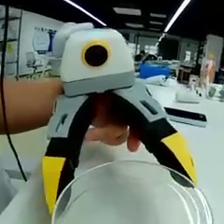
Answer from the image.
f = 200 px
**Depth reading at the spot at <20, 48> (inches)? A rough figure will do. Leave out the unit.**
190

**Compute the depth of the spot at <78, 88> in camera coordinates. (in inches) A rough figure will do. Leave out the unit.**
8

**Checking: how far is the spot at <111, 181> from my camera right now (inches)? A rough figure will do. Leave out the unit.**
5

